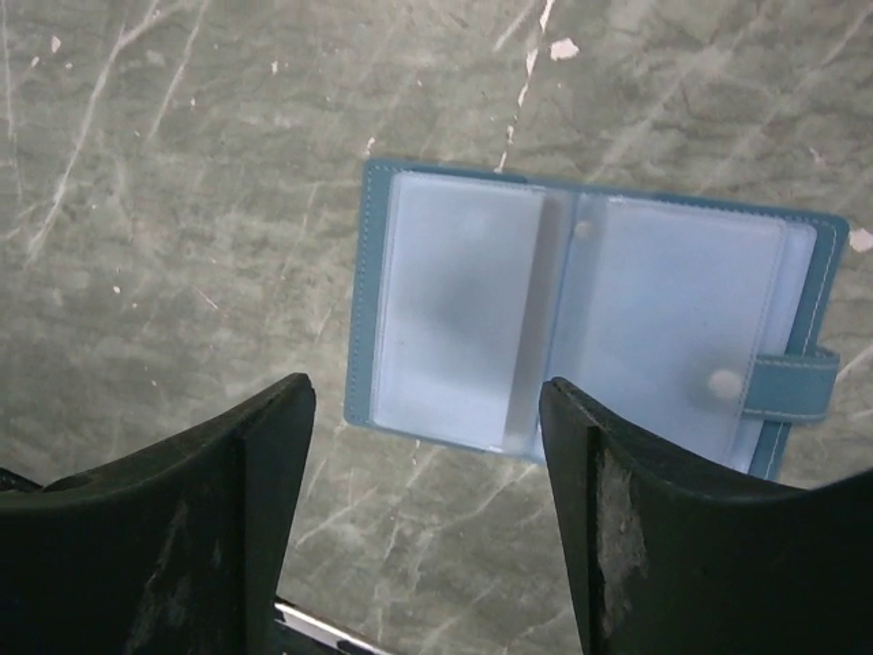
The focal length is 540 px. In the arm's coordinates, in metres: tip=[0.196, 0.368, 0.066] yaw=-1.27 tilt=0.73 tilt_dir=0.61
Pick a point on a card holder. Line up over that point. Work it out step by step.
Card holder: at (501, 283)
Going straight down, the gripper lands at: (474, 344)
Error right in the image ≈ 0.009 m
Error up in the image ≈ 0.022 m
Image right, in the arm's axes = (cos(yaw), sin(yaw)) = (cos(-1.27), sin(-1.27)) = (0.296, -0.955)
Image up, in the arm's axes = (-sin(yaw), cos(yaw)) = (0.955, 0.296)
Move = error right × image right + error up × image up = 0.009 × (0.296, -0.955) + 0.022 × (0.955, 0.296) = (0.024, -0.002) m
Goal = tip + move = (0.196, 0.368) + (0.024, -0.002) = (0.220, 0.366) m
Length of the move = √(0.024² + (-0.002)²) = 0.024 m
Lined up already (within 0.02 m)? 0.024 ≥ 0.02, so no
